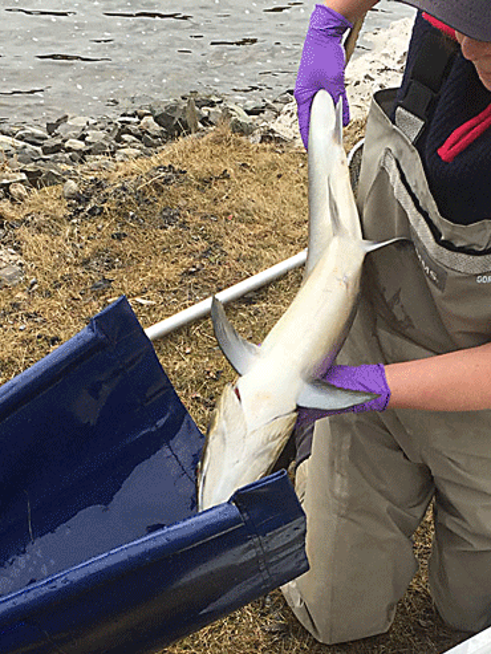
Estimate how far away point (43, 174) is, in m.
5.92
